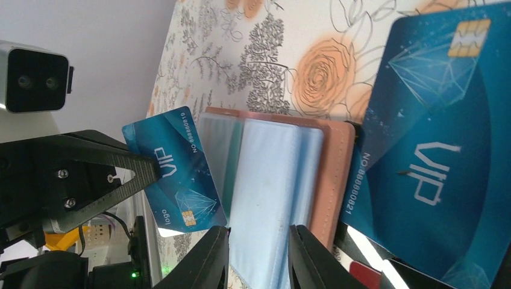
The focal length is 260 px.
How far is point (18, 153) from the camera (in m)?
0.161
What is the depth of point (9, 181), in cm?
15.9
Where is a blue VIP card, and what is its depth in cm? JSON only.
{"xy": [434, 163], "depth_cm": 8.5}
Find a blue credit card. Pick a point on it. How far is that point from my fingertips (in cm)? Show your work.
Where the fingertips would meet: pixel (261, 238), depth ≈ 9.5 cm
Blue credit card: pixel (175, 171), depth ≈ 17.7 cm
Forward = object depth - fingertip depth = 17.7 - 9.5 = 8.2 cm
Right of the fingertips ≈ -5.7 cm
Down from the fingertips ≈ -1.7 cm
Total distance = sqrt(forward^2 + right^2 + down^2) = sqrt(8.2^2 + (-5.7)^2 + (-1.7)^2) = 10.1 cm
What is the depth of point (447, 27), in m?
0.086
